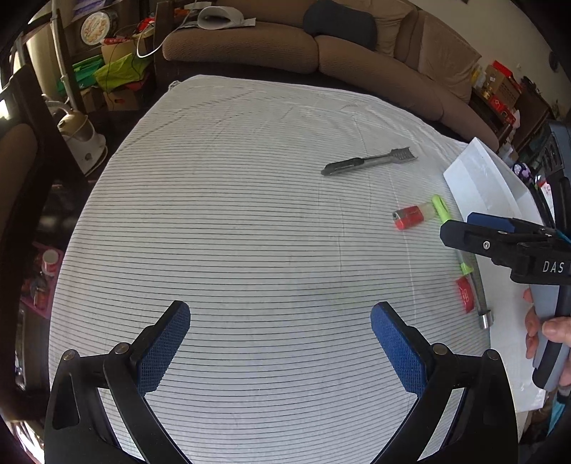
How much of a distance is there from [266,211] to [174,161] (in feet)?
0.384

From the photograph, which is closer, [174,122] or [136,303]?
[136,303]

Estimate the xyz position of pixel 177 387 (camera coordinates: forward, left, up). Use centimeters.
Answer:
(12.0, 7.5, -11.0)

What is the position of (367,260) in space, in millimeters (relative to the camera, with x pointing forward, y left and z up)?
(196, -82, -22)

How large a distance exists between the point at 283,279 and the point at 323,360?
0.240ft

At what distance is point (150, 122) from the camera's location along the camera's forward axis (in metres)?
0.231

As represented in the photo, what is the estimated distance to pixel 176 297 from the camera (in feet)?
0.497

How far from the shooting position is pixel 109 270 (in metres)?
0.146

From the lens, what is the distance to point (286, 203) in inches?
8.20

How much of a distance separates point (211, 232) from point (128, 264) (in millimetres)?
80

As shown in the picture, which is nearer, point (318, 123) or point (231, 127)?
point (231, 127)

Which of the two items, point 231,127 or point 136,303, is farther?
point 231,127

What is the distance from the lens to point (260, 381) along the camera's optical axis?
135 millimetres

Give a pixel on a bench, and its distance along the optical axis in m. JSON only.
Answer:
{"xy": [228, 221], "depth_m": 0.188}

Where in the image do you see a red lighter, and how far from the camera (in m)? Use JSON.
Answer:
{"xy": [410, 217], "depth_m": 0.221}

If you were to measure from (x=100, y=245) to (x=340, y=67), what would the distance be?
878mm

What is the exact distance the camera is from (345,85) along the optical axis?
2.242 ft

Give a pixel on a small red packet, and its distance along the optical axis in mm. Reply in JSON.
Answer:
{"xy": [465, 293], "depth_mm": 196}

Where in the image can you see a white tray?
(489, 178)

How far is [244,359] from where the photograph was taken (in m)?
0.141

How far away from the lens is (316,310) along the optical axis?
16.7 centimetres
